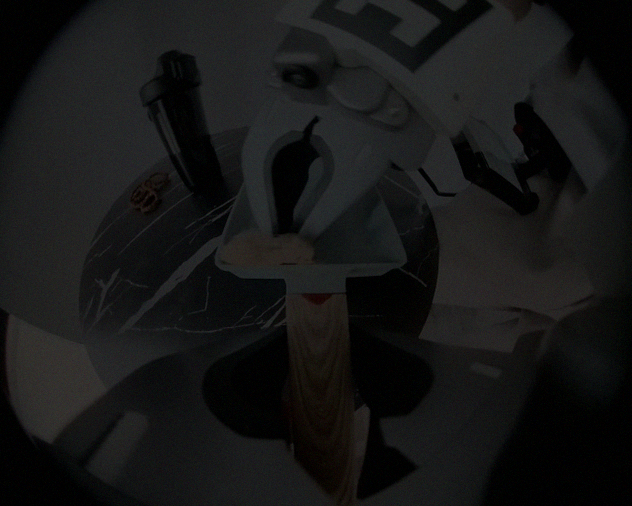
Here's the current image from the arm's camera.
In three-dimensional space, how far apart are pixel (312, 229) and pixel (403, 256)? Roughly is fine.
8 centimetres
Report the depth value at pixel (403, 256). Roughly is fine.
12 centimetres
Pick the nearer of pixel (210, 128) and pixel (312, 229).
Pixel (312, 229)
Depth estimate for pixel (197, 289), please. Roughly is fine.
13 centimetres
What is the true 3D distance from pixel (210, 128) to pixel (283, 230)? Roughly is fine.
87 centimetres
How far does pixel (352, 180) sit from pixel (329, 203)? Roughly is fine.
2 centimetres
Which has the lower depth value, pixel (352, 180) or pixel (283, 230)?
Pixel (352, 180)
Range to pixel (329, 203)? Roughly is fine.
9 centimetres
